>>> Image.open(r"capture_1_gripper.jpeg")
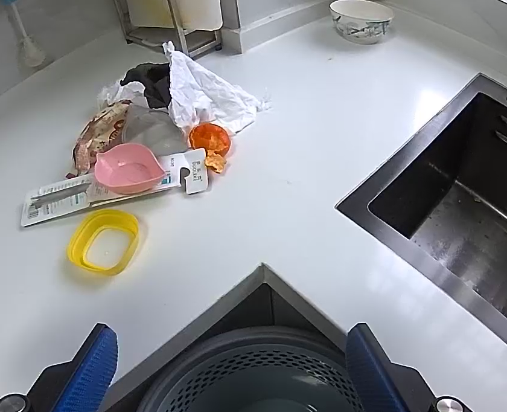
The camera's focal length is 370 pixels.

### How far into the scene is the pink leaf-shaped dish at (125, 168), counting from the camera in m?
From the lens, the pink leaf-shaped dish at (125, 168) is about 0.388 m away.

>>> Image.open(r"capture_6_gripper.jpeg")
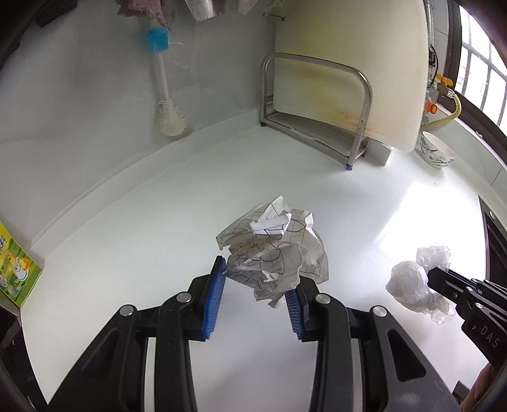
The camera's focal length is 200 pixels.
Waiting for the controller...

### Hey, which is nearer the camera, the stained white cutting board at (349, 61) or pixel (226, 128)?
Depth-wise, of the stained white cutting board at (349, 61) and pixel (226, 128), the nearer is the stained white cutting board at (349, 61).

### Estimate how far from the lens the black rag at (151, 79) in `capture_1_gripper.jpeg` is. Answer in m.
The distance between the lens and the black rag at (151, 79) in `capture_1_gripper.jpeg` is 0.413 m.

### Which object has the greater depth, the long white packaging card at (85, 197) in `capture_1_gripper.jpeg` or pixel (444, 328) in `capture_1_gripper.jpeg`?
For the long white packaging card at (85, 197) in `capture_1_gripper.jpeg` versus pixel (444, 328) in `capture_1_gripper.jpeg`, the deeper object is the long white packaging card at (85, 197) in `capture_1_gripper.jpeg`.

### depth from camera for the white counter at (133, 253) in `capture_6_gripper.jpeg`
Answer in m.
The camera sees the white counter at (133, 253) in `capture_6_gripper.jpeg` at a depth of 0.202 m.

